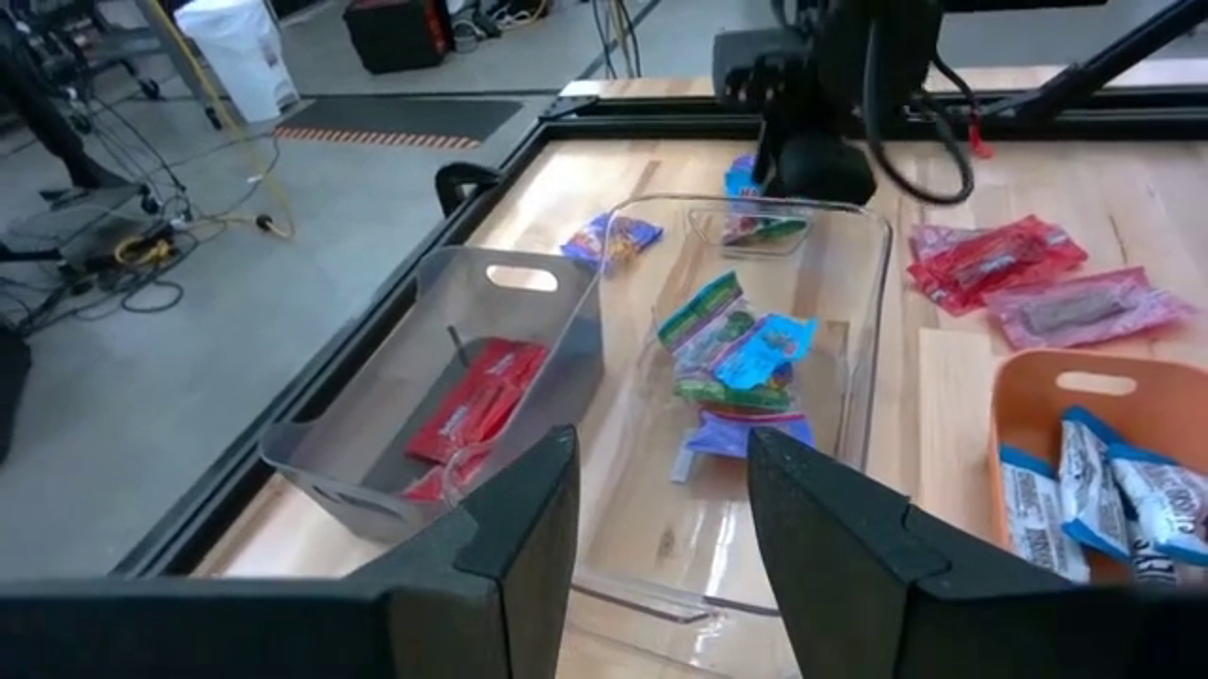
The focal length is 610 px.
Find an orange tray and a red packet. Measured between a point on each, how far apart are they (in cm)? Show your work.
Orange tray: at (1142, 395), depth: about 30.8 cm
Red packet: at (1022, 253), depth: about 44.2 cm
Gap in the image plane: about 9.7 cm
Depth gap = 44.2 - 30.8 = 13.4 cm
Straight-line distance = sqrt(gap in the image plane^2 + depth gap^2) = sqrt(9.7^2 + 13.4^2) = 16.5 cm
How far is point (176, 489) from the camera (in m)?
1.635
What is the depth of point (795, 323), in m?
0.390
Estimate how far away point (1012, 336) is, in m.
0.399
